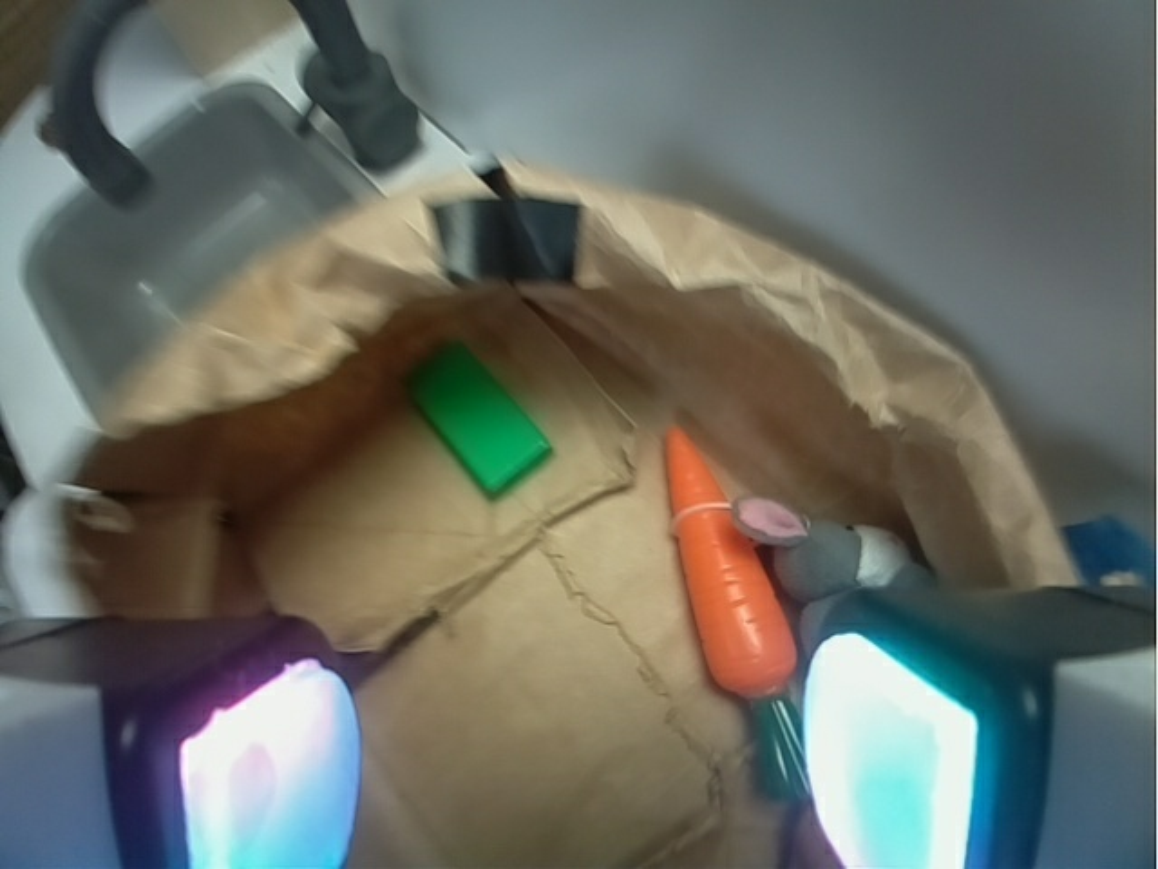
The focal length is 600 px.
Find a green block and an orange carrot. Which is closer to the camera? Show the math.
Green block: at (476, 419), depth ≈ 22.9 cm
Orange carrot: at (724, 580), depth ≈ 19.6 cm
Comparison: 19.6 < 22.9
Answer: orange carrot
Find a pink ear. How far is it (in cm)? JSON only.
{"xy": [769, 520], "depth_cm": 17.8}
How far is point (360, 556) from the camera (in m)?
0.226
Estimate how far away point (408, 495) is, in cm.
23.3
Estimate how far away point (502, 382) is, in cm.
24.2
